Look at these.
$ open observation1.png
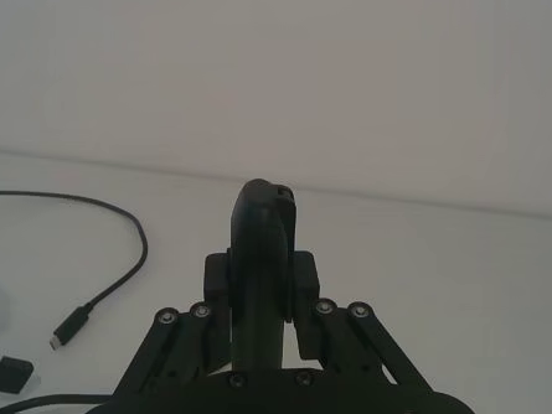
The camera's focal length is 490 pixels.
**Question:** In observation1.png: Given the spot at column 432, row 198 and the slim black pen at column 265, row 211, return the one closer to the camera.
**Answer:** slim black pen at column 265, row 211

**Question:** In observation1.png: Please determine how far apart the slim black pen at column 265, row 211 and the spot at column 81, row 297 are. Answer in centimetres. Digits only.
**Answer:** 25

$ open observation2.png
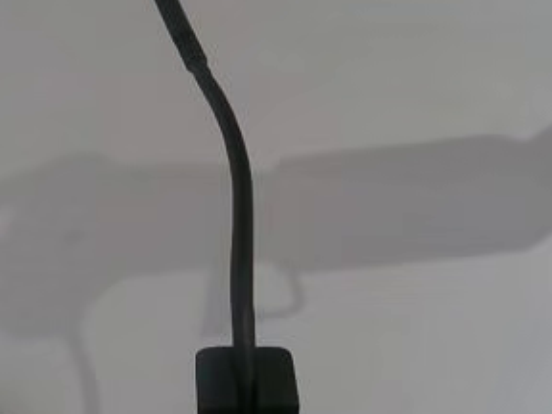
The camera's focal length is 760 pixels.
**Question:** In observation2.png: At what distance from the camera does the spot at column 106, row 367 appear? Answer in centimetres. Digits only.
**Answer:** 29

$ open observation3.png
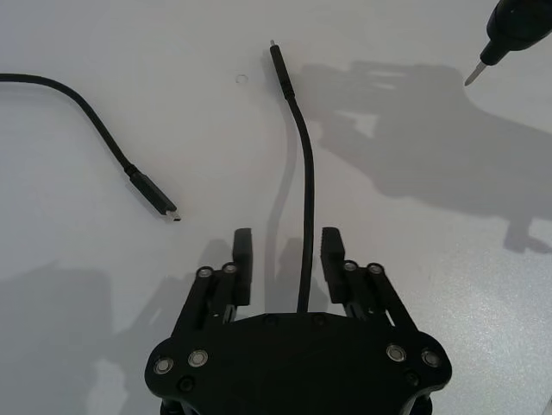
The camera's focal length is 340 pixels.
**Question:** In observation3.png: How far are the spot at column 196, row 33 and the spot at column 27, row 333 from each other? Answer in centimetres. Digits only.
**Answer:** 20

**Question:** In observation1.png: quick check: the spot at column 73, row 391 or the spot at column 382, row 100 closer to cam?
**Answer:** spot at column 73, row 391

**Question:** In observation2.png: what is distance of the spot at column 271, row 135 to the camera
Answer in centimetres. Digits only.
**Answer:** 40

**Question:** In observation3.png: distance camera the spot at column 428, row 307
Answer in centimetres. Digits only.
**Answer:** 18

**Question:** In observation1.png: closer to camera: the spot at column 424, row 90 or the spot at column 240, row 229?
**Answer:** spot at column 240, row 229

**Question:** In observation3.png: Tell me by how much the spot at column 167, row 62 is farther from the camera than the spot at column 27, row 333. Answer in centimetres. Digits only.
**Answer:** 6

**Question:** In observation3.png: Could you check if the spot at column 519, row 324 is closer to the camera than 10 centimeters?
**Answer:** Nope

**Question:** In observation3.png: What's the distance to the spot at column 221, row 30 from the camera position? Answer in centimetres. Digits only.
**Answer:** 23

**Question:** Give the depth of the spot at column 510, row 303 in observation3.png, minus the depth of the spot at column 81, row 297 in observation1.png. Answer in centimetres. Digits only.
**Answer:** -16

